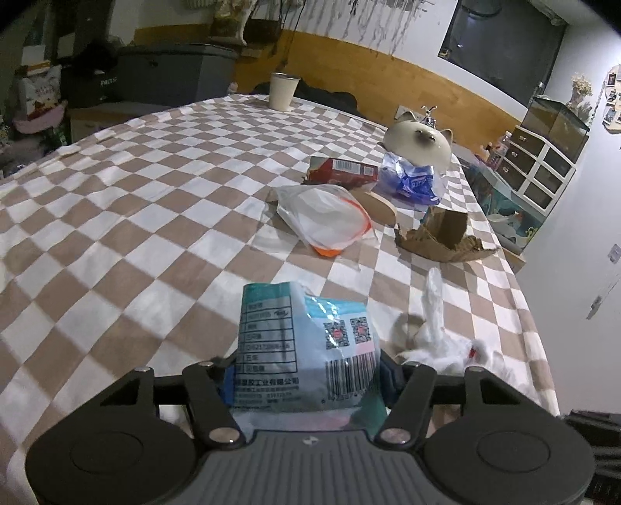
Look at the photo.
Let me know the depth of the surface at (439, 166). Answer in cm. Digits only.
60.4
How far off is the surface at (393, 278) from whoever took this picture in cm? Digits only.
27.1
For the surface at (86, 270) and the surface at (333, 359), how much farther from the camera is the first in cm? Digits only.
6.9
